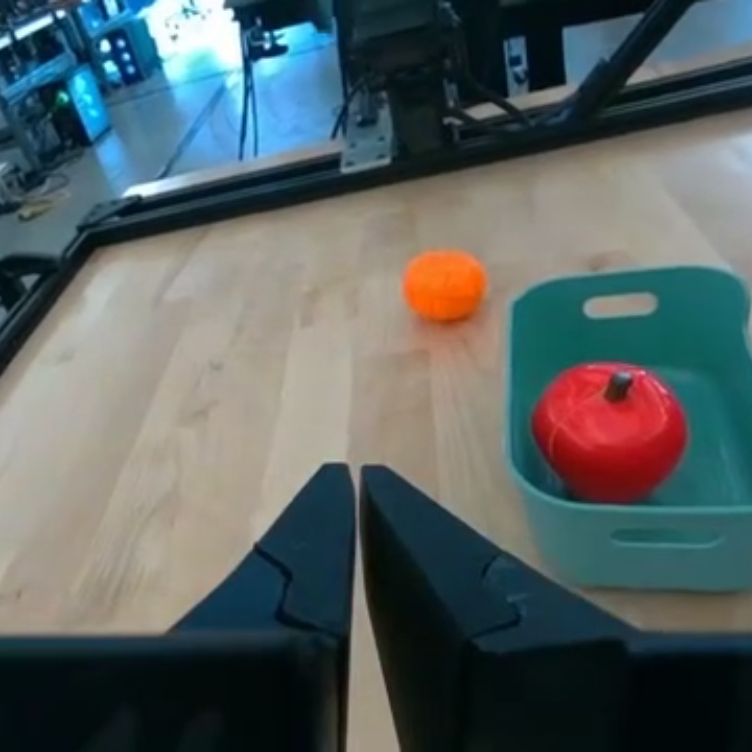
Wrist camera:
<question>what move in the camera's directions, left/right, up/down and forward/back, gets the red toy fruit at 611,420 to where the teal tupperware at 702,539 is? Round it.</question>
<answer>0.01 metres right / 0.04 metres down / 0.03 metres back.</answer>
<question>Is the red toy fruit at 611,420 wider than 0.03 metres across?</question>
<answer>Yes.</answer>
